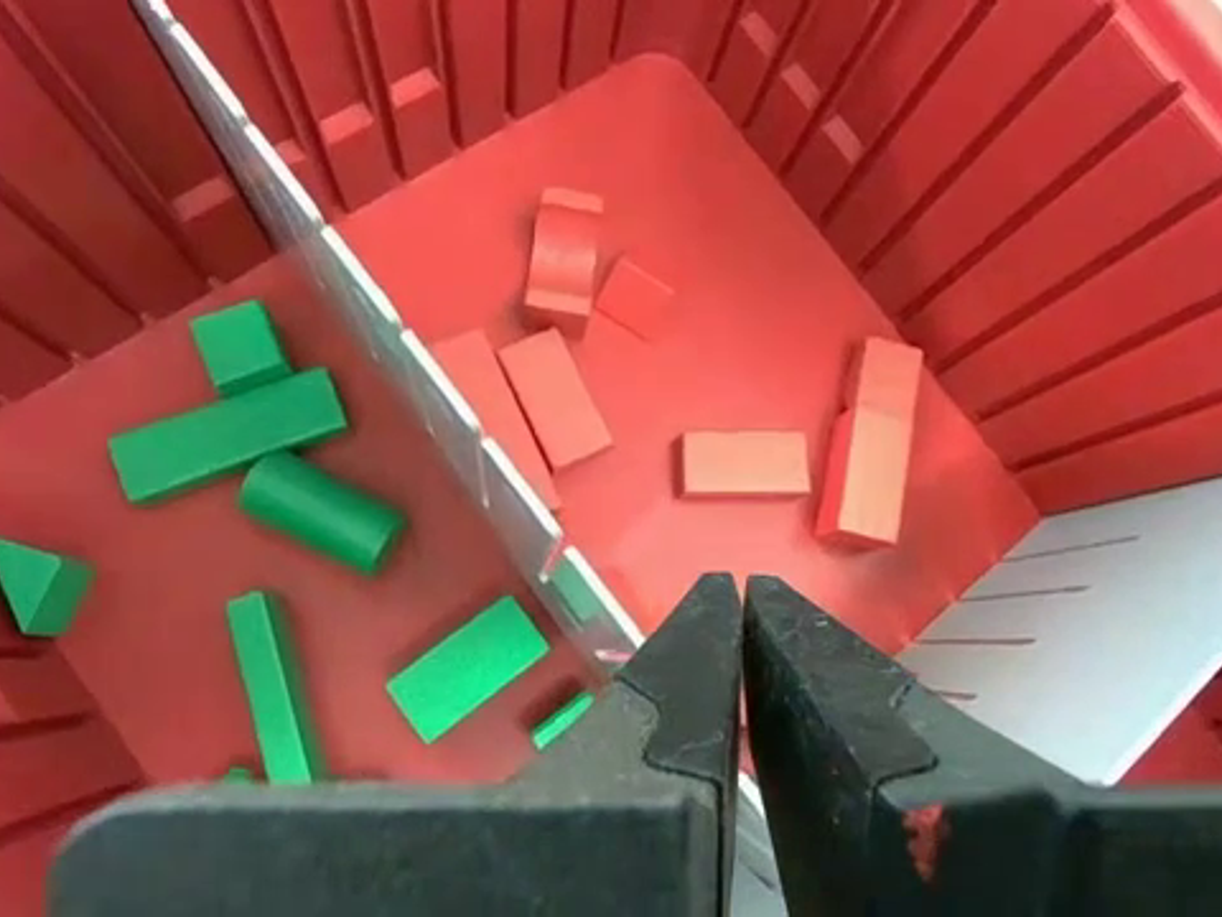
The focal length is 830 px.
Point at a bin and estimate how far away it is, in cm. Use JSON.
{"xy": [994, 179], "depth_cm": 32.4}
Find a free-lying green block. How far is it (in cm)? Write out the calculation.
Position in the image: (235, 334)
Opposite edges: (224, 309), (255, 384)
Size in the image = √((255 - 224)² + (384 - 309)²) = 81 px
Actual size ≈ 3.5 cm
Depth = focal length × actual size / size in the image = 830 × 3.5 / 81 = 35.9 cm
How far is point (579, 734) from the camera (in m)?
0.064
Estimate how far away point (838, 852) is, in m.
0.065
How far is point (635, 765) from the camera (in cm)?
6.0
